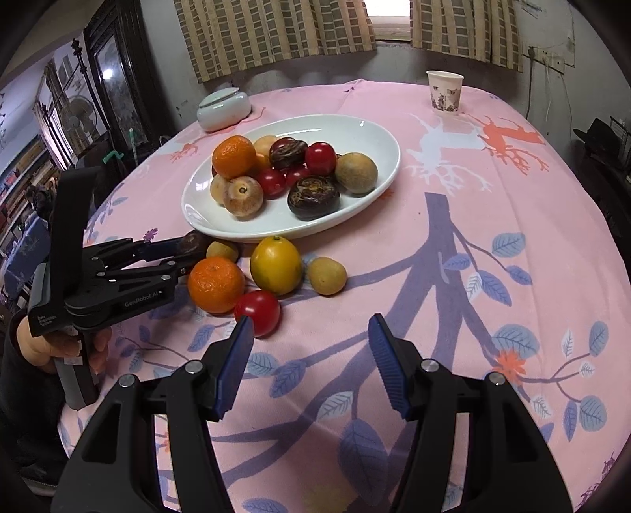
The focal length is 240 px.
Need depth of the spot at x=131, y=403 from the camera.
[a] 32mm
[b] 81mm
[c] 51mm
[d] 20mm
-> [c]
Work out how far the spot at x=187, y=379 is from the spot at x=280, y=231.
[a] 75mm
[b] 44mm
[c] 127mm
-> [c]
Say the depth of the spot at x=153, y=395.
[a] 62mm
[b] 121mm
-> [a]
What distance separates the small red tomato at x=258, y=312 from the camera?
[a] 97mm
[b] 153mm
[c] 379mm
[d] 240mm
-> [b]
